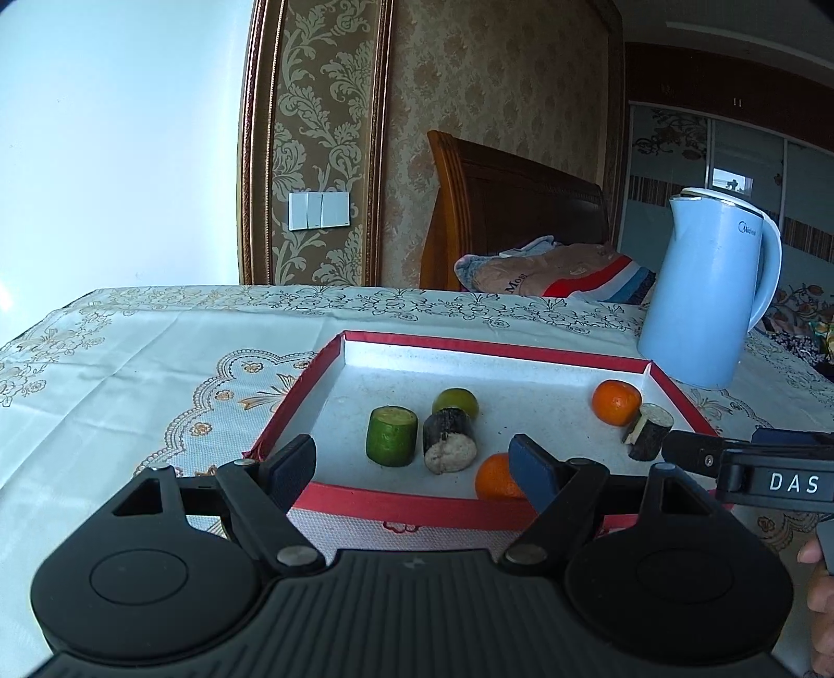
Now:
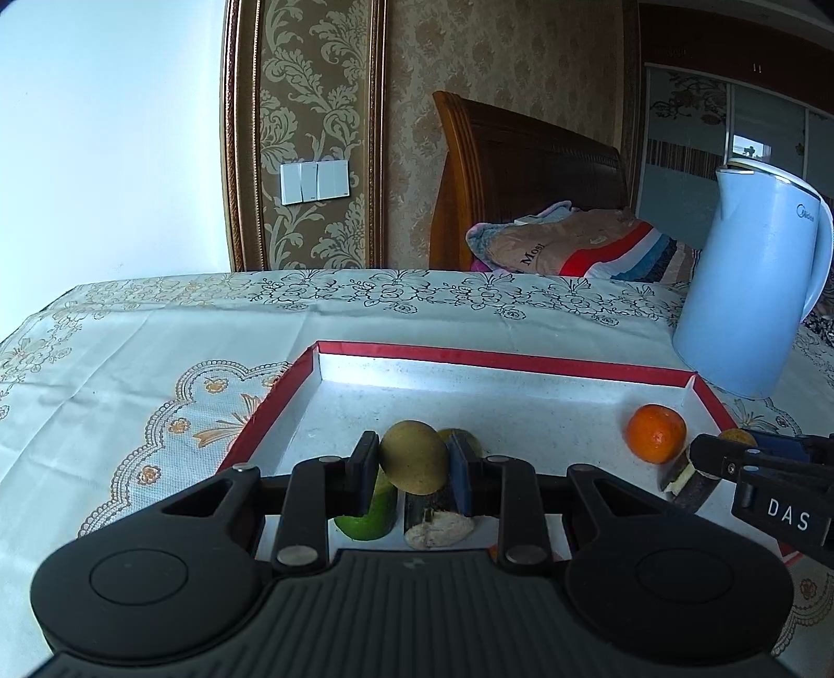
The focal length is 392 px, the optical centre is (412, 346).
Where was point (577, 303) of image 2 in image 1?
[554, 317]
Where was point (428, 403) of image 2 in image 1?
[433, 382]
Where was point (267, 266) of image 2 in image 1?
[275, 285]
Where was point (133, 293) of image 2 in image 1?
[157, 298]
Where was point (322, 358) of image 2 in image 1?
[347, 344]
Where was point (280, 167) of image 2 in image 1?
[289, 195]
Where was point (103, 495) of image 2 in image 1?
[157, 444]
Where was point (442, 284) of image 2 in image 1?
[437, 300]
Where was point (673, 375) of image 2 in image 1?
[632, 363]
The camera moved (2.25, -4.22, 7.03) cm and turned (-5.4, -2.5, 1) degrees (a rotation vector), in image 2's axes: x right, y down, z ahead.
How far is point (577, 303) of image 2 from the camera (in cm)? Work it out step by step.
Match in image 1: (554, 317)
Lens distortion: too large to triangulate
Depth by eye ≈ 46.2 cm
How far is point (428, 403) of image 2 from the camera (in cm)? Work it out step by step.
Match in image 1: (433, 382)
Lens distortion: small
Corrected for the turn = (433, 382) rotated by (5.4, 2.5, -1) degrees = (450, 344)
Parallax in y = 344 − 403 = -59 px
Pixels from centre = 344 − 346 = -2 px
Depth = (focal length × move down − pixels from centre × move ahead) / parallax = (392 × (-4.22) − (-2) × 7.03) / (-59) = (-1654.24 − (-14.06)) / (-59) = -1640.18 / (-59) = 27.8 cm
